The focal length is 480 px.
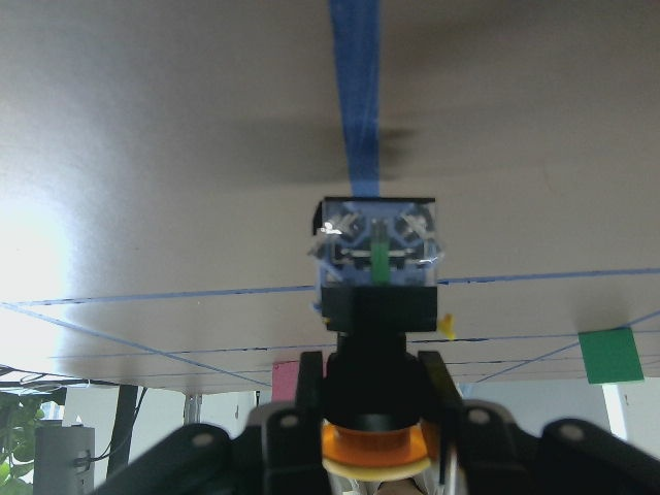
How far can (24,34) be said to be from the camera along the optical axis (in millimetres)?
99

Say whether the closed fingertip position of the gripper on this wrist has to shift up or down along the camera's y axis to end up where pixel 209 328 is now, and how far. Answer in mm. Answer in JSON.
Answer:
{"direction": "down", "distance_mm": 31}

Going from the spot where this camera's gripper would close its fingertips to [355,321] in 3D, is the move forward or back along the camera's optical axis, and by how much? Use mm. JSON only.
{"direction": "back", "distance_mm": 23}

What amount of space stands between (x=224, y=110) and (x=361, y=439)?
0.322ft

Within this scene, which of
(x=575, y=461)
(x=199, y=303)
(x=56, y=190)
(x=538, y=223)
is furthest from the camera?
(x=199, y=303)

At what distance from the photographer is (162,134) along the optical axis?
0.135 metres

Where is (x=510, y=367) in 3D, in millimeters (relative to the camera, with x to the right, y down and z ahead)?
(287, 202, 800)

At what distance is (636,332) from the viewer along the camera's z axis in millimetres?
495

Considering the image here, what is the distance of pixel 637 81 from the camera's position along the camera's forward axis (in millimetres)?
120

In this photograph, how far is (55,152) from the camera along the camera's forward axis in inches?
5.54

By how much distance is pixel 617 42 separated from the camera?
0.353 ft

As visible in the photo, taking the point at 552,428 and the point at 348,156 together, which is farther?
the point at 348,156

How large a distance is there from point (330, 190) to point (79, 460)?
3.505ft

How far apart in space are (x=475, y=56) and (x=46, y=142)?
11.8 centimetres

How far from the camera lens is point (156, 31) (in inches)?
3.91

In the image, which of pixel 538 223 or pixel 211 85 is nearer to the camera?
pixel 211 85

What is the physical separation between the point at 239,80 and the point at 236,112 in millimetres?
13

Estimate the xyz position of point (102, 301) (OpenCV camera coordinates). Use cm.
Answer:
(-15.0, 3.6, 30.8)

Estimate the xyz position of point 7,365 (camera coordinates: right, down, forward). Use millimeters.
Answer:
(-406, 147, 590)

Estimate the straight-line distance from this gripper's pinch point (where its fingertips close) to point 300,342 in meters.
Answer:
0.350

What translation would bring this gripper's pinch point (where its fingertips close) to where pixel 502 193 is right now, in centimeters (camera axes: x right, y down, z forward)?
(4.9, -5.8, 1.9)

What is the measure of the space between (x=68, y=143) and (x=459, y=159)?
0.117 meters

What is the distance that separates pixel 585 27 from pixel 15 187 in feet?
0.565

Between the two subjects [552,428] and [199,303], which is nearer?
[552,428]

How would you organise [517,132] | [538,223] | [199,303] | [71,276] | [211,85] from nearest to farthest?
[211,85] → [517,132] → [538,223] → [71,276] → [199,303]

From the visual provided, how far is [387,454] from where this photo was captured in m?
0.135

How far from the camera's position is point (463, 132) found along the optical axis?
0.139 m
